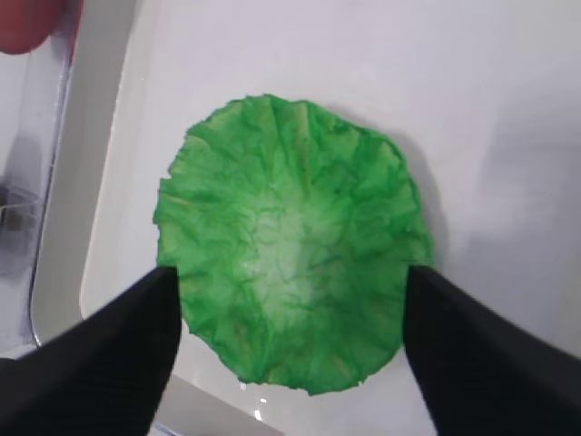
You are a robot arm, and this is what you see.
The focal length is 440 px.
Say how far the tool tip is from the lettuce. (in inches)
Estimated at 2.4 inches.
